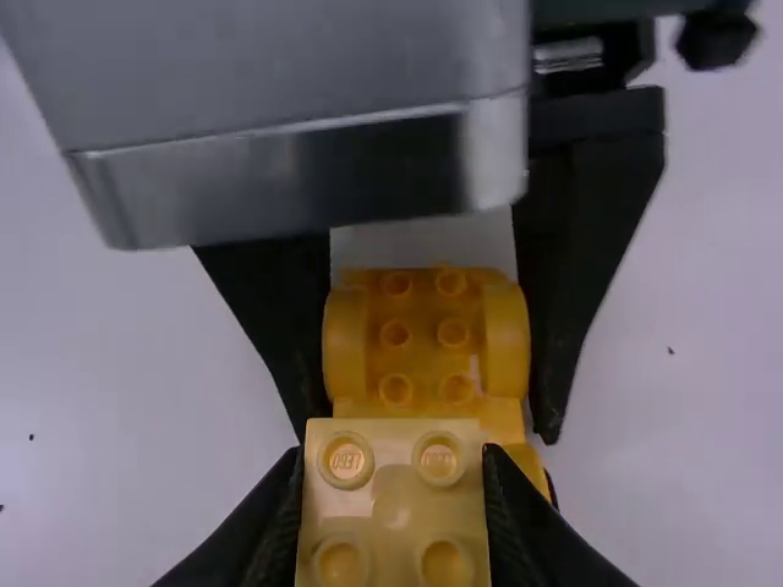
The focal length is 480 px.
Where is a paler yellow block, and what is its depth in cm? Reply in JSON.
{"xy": [393, 494], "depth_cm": 8.4}
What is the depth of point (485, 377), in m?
0.122
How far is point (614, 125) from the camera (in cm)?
9.0
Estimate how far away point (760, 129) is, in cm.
19.8
